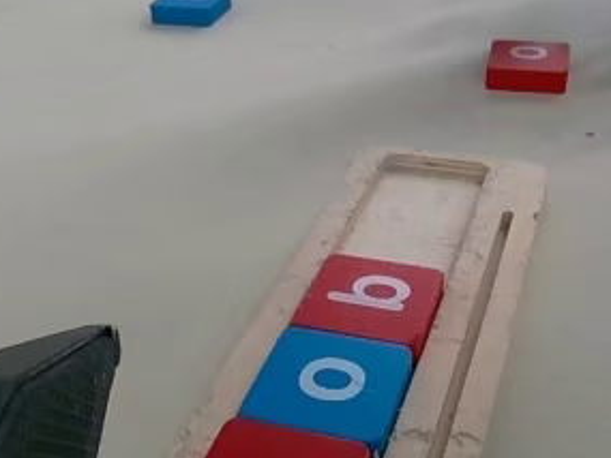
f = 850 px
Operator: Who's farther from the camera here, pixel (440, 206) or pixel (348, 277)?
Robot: Pixel (440, 206).
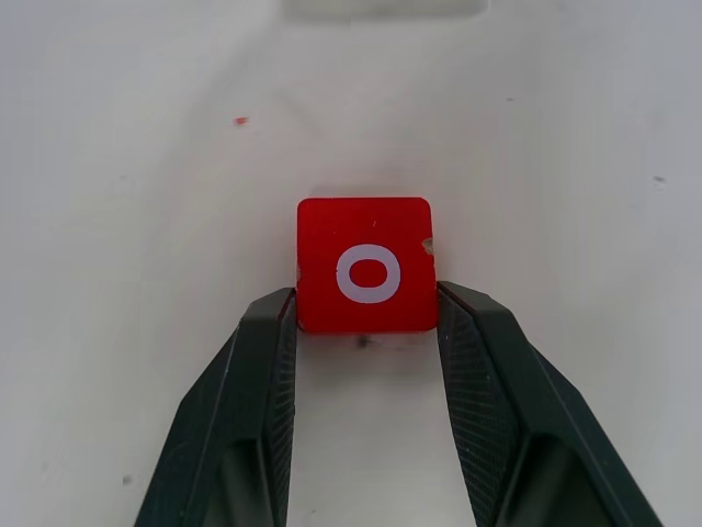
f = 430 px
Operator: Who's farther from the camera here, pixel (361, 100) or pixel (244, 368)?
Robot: Pixel (361, 100).
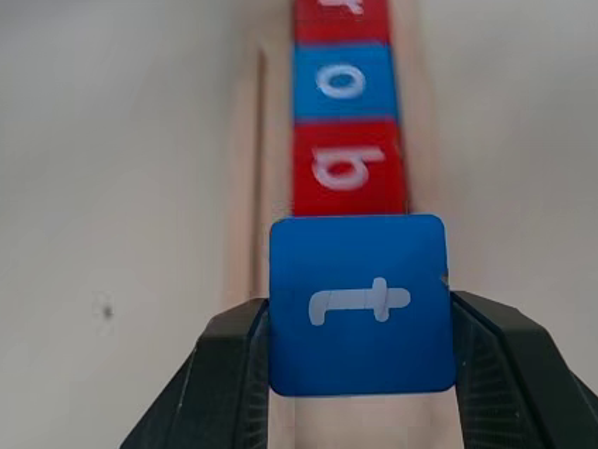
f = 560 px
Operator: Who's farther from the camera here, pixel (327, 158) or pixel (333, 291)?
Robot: Pixel (327, 158).
